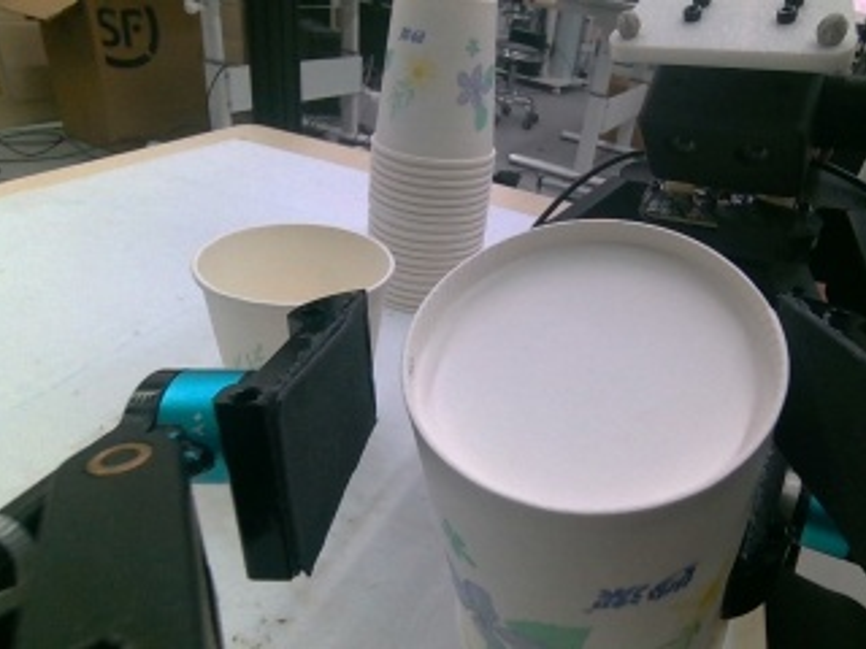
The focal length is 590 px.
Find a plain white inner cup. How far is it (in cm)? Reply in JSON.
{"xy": [596, 379], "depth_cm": 7.7}
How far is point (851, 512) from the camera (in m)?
0.078
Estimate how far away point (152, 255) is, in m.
0.372
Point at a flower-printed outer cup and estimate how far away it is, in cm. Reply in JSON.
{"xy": [437, 101], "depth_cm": 29.9}
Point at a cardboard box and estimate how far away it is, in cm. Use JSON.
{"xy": [120, 44], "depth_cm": 203.3}
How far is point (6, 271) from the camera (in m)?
0.332
